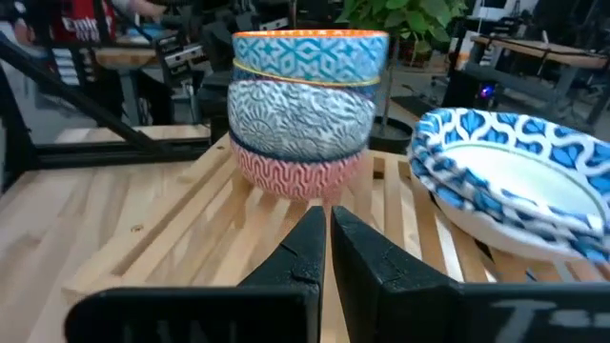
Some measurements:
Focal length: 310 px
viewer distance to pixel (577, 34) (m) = 3.09
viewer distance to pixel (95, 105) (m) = 0.56
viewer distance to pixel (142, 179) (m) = 0.58
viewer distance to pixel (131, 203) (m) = 0.52
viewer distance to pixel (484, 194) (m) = 0.20
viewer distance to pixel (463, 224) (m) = 0.23
